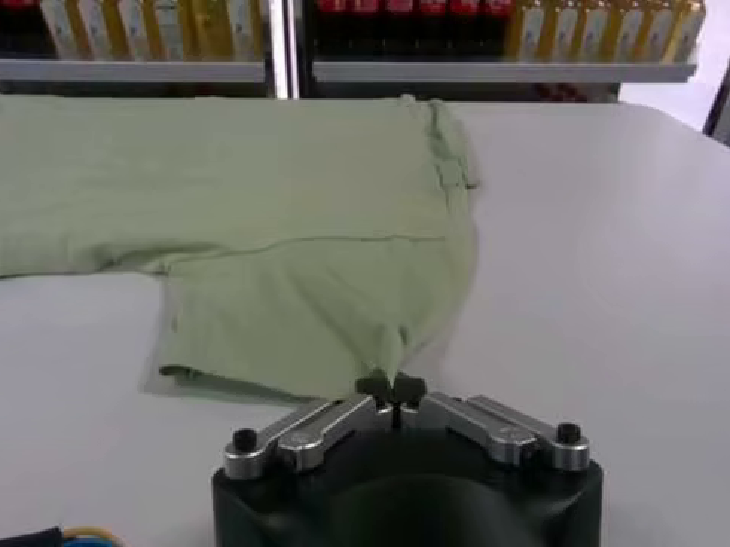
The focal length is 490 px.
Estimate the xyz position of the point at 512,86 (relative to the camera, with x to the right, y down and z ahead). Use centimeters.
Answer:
(40.0, -50.6, 132.9)

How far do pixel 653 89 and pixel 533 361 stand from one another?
5.941 ft

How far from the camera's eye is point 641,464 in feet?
0.657

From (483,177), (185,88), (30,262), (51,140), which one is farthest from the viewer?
(185,88)

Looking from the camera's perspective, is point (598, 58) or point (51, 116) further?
point (598, 58)

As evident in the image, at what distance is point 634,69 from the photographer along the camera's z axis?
3.590ft

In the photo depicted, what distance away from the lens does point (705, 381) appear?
0.238 m

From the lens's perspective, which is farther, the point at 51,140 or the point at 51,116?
the point at 51,116

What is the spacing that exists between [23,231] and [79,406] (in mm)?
176

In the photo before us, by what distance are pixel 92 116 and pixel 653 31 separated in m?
1.144

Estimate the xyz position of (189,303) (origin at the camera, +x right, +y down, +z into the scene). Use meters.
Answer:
(-0.097, 0.017, 0.274)

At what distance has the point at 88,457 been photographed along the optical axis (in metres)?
0.202

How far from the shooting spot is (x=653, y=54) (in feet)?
3.629

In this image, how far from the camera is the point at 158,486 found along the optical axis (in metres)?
0.192

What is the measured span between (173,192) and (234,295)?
0.154 meters

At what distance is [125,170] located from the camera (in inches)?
16.77

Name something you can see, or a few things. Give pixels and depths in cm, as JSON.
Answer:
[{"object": "shirt", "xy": [196, 193], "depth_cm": 39.1}]

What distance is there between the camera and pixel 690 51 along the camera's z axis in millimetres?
1109
